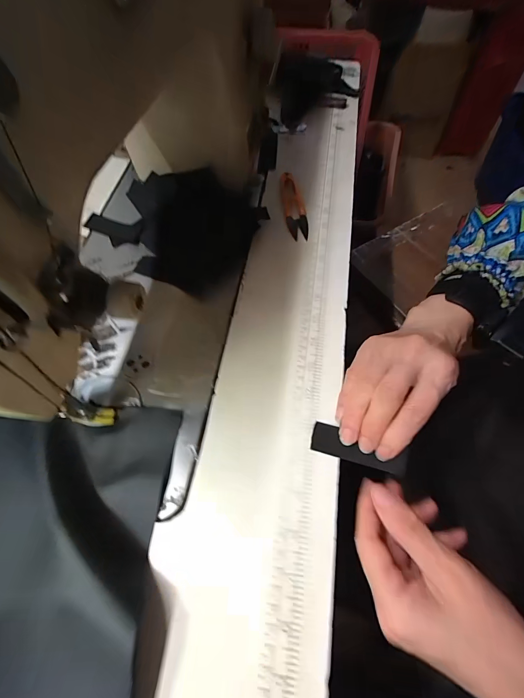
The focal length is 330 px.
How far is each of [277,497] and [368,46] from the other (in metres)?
1.052

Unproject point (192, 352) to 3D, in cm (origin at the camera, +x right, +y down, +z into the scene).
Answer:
(-6.4, 0.2, 30.2)

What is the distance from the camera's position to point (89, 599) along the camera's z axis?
20.7cm

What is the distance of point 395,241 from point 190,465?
0.638m

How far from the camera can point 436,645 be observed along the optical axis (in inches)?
7.01

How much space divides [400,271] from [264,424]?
533 mm

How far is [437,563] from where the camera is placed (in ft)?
0.631

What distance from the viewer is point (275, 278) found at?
0.335 metres

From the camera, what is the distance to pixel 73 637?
199 mm

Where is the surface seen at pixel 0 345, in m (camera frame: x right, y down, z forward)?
(-0.097, -0.002, 0.125)

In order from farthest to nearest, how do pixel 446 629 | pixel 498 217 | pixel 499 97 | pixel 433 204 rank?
pixel 433 204
pixel 499 97
pixel 498 217
pixel 446 629

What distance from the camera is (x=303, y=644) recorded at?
21.2cm

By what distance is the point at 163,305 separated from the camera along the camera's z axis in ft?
1.064

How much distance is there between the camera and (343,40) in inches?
28.72

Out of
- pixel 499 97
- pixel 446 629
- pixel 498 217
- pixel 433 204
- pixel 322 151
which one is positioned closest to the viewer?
pixel 446 629

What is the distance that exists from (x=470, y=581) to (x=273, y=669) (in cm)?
13.0

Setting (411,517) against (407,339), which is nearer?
(411,517)

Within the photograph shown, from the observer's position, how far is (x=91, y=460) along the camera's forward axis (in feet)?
0.849

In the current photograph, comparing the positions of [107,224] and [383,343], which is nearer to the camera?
[383,343]

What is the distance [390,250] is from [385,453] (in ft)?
1.815

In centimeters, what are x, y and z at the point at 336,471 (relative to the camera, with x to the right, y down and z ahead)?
(5.7, 9.4, 25.4)

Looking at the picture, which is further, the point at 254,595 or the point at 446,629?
the point at 254,595

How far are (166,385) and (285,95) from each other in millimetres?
435
